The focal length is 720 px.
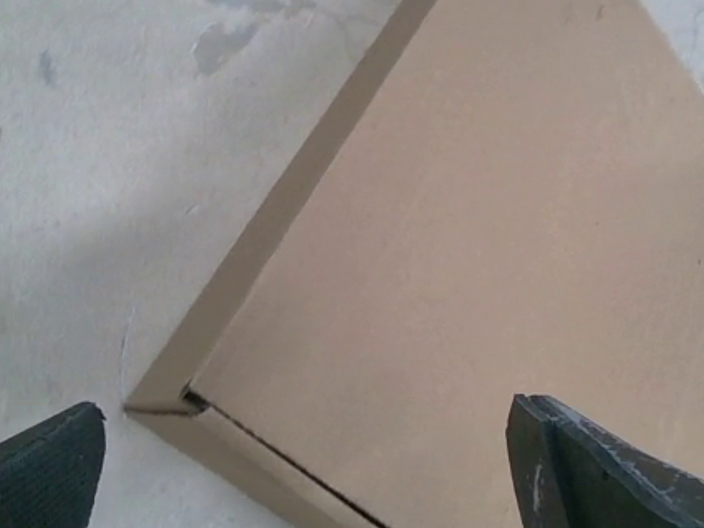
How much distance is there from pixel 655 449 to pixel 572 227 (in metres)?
0.094

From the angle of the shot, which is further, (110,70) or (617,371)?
(617,371)

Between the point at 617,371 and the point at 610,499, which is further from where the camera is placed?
the point at 617,371

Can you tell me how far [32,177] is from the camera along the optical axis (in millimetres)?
221

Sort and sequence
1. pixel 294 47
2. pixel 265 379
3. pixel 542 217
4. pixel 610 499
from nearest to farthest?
1. pixel 610 499
2. pixel 265 379
3. pixel 542 217
4. pixel 294 47

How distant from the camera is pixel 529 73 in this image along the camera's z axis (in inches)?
10.62

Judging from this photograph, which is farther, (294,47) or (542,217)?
(294,47)

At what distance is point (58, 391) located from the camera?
0.216m

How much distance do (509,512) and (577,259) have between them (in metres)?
0.098

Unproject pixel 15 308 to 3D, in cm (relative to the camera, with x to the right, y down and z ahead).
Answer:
(-10.1, 1.3, 21.3)

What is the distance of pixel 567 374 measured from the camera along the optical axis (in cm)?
25.7

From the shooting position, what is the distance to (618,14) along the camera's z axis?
0.307 metres

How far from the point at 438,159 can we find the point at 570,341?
8.4 cm

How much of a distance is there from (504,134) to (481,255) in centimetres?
4.7

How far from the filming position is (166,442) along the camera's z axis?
0.761 feet

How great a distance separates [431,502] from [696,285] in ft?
0.568

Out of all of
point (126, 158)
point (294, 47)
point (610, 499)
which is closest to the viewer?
point (610, 499)

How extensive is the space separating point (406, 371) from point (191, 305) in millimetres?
80

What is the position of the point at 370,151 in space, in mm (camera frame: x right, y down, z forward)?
(6, -34, 222)

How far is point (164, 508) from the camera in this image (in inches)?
8.98

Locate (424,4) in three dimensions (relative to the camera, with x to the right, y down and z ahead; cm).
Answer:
(2.6, -9.2, 25.6)

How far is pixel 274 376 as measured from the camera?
7.44 inches

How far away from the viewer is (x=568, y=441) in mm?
128
